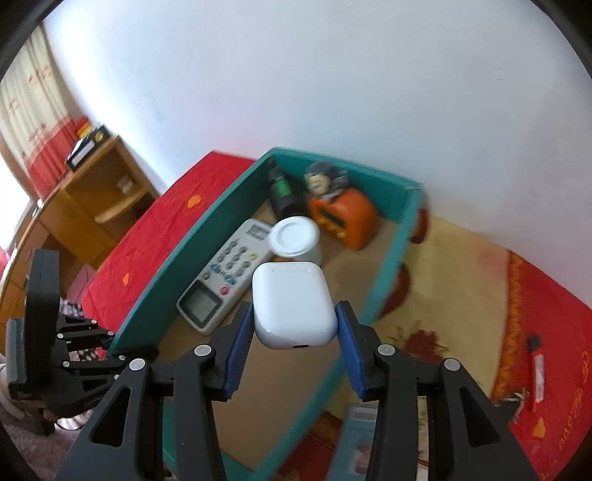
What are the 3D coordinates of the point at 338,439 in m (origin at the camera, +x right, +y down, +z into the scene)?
(0.034, 0.154, 0.134)

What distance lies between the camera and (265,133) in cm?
28.9

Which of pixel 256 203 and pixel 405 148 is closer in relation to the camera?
pixel 405 148

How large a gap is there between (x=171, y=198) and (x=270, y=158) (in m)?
0.209

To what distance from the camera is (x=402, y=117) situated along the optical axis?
169mm

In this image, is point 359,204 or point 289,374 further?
point 359,204

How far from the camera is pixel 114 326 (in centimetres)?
22.8

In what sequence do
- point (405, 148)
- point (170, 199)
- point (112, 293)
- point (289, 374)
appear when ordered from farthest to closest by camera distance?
point (170, 199)
point (112, 293)
point (405, 148)
point (289, 374)

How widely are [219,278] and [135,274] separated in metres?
0.164

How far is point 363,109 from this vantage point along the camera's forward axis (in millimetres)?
187

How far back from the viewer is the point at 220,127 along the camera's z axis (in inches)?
12.93

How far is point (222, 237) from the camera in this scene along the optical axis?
0.240 meters

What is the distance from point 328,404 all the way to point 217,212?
0.208 metres

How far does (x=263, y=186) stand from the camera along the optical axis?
0.269m

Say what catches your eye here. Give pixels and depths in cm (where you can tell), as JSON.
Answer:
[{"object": "white earbud case", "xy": [293, 303], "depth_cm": 11.1}, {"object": "box", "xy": [389, 266], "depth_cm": 15.7}, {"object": "red marker", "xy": [536, 370]}, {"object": "jar", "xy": [293, 236], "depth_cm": 19.6}]

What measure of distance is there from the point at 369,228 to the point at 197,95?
340 mm

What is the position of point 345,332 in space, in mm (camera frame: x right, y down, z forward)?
(21, 36, 92)

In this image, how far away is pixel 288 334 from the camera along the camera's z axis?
0.101 m
